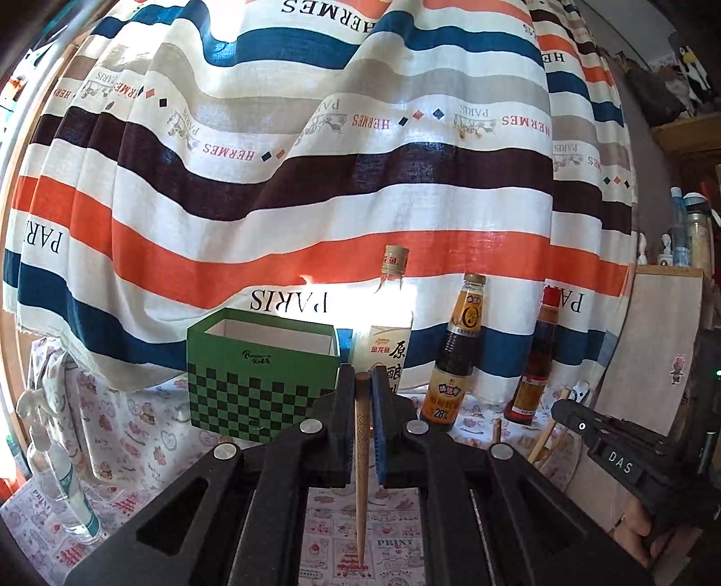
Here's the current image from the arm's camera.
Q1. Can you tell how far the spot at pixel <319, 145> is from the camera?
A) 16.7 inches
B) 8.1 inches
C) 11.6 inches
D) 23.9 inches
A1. C

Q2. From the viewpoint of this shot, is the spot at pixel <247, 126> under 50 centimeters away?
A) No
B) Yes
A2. B

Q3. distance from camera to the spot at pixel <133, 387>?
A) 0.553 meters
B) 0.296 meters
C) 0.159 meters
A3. B

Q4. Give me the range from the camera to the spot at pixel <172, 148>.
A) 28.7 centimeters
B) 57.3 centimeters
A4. A

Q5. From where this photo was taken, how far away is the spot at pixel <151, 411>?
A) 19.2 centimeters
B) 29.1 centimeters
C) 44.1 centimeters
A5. B

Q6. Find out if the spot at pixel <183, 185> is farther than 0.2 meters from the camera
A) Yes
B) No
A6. A

